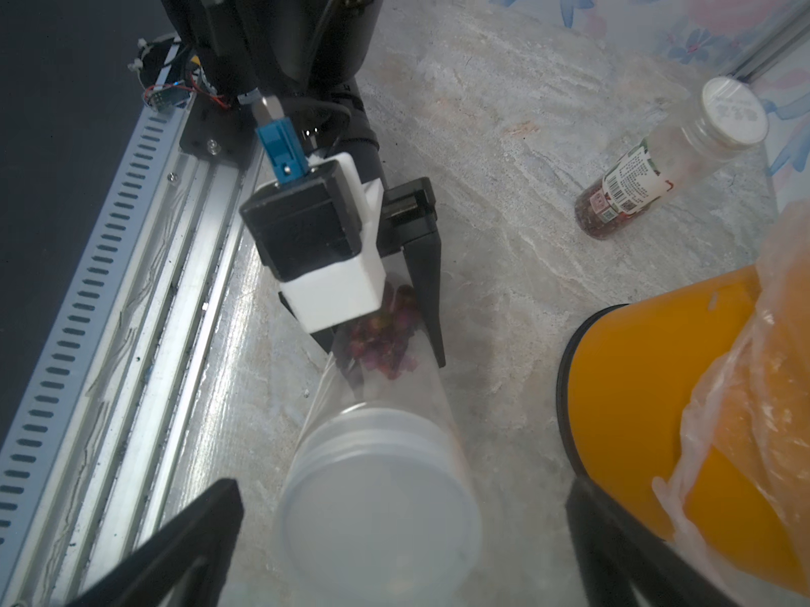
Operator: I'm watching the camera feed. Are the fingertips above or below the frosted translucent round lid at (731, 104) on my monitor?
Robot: below
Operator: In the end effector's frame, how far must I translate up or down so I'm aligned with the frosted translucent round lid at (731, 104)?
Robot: up: 10.0 cm
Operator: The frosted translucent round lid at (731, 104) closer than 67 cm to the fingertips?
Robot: yes
